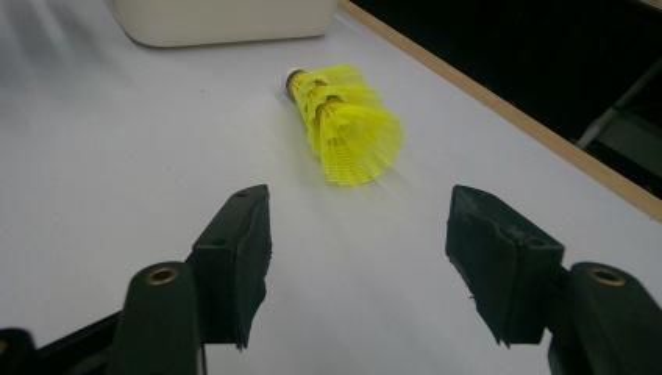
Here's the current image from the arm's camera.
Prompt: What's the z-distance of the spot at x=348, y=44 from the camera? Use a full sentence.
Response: The camera sees the spot at x=348, y=44 at a depth of 45 centimetres.

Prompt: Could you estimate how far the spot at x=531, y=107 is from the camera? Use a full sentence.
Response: In this image, the depth of the spot at x=531, y=107 is roughly 154 centimetres.

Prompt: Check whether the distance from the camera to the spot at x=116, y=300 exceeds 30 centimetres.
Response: no

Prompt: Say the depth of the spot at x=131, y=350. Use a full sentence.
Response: The distance between the lens and the spot at x=131, y=350 is 5 centimetres.

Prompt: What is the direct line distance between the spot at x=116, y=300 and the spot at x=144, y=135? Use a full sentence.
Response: The distance of the spot at x=116, y=300 from the spot at x=144, y=135 is about 13 centimetres.

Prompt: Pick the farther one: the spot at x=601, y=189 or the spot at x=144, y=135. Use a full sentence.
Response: From the camera's viewpoint, the farther of the spot at x=601, y=189 and the spot at x=144, y=135 is the spot at x=601, y=189.

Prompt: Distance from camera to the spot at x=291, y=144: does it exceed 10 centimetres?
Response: yes

